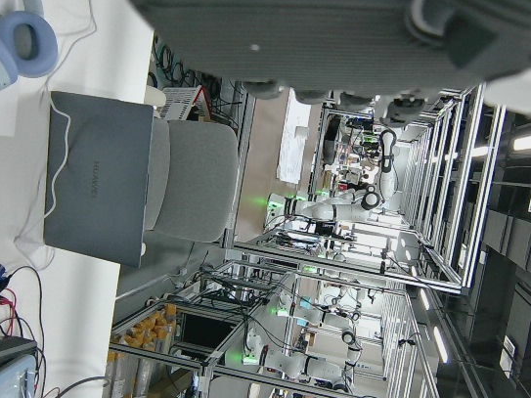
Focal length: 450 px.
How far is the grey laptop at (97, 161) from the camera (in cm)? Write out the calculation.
True span: about 30.6 cm
Edge pixels: (90, 255), (102, 99)
Span in pixels = sqrt((102 - 90)^2 + (255 - 99)^2) = 156 px
Depth = focal length * true span / span in pixels = 450 * 30.6 / 156 = 88.3 cm
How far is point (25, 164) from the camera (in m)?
0.837
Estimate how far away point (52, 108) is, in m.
0.868
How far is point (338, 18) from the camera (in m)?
0.092
